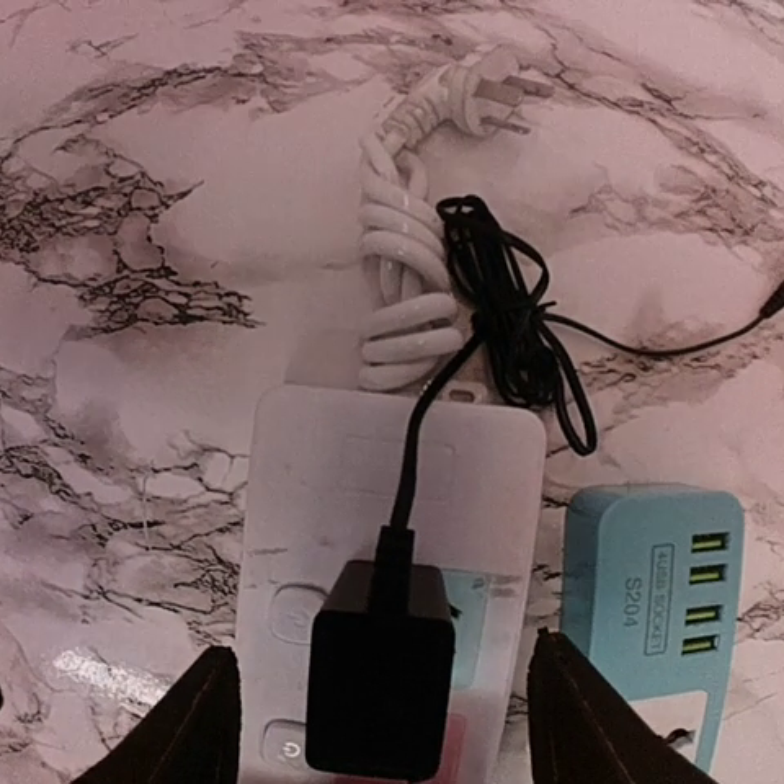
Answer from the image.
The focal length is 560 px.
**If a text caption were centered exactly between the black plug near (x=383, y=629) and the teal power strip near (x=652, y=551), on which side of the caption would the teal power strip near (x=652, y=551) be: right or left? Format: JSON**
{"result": "right"}

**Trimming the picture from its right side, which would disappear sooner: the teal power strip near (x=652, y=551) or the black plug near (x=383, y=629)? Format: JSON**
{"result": "the teal power strip"}

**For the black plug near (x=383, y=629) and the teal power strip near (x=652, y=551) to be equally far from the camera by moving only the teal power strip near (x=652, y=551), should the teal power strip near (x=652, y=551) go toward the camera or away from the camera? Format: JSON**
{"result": "toward the camera"}

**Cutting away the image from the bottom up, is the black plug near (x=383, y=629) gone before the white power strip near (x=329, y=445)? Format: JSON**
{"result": "yes"}

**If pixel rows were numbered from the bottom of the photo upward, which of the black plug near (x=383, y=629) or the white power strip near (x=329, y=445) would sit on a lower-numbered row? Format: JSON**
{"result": "the black plug"}

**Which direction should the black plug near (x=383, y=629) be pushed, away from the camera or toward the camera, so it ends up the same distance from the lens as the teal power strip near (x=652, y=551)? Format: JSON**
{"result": "away from the camera"}

